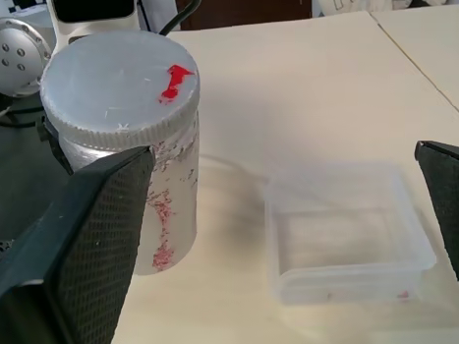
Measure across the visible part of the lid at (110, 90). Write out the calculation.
True span ~ 5.4 cm
Edge pixels: (42, 100), (199, 79)
Span in pixels = sqrt((199 - 42)**2 + (100 - 79)**2) = 158 px
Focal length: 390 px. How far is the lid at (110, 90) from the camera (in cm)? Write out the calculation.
Depth = focal length * true span / span in pixels = 390 * 5.4 / 158 = 13.3 cm
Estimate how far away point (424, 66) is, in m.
0.547
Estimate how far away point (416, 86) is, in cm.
50.2
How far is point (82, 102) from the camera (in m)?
0.130
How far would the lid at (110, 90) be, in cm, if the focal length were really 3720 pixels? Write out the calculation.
Depth = focal length * true span / span in pixels = 3720 * 5.4 / 158 = 127.1 cm
